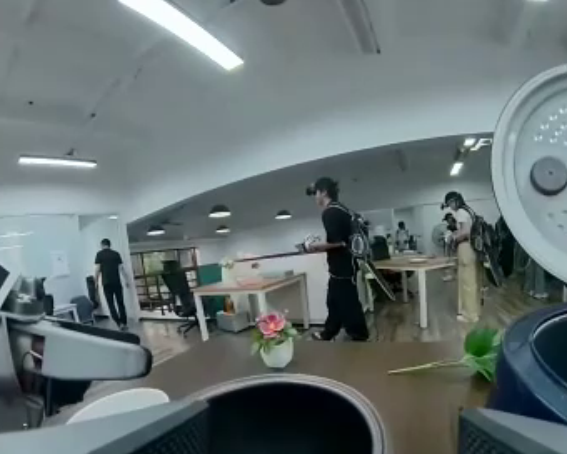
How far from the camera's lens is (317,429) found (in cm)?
22.4

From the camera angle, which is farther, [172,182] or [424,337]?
[172,182]

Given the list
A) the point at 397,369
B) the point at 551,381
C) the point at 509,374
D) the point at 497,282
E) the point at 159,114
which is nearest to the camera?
the point at 551,381

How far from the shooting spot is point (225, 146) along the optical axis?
12.632ft

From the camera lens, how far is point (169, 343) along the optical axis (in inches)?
127.73

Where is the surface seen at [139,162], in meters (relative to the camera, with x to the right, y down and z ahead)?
(-2.921, -1.377, 5.028)

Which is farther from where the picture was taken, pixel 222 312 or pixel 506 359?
pixel 222 312

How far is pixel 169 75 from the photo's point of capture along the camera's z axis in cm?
329.1

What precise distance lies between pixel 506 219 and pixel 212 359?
79.3 centimetres

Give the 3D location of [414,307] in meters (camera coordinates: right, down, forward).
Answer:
(1.863, 1.109, 3.141)

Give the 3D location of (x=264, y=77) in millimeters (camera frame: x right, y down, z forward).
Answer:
(-312, -2096, 3480)

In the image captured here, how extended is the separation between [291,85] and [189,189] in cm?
225.4

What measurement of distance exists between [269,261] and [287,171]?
1233 millimetres

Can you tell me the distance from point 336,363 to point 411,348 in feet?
0.663

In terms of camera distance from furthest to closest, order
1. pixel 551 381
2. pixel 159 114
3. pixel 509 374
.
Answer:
pixel 159 114
pixel 509 374
pixel 551 381

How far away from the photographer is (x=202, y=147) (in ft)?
13.452

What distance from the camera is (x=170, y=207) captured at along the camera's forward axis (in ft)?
15.190

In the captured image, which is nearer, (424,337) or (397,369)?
(397,369)

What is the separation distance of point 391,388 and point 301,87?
3.560 meters

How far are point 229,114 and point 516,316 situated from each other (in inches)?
184.44

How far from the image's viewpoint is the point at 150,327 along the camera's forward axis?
4269 mm

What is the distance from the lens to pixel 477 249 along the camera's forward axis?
2218 mm

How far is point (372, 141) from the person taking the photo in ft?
9.109
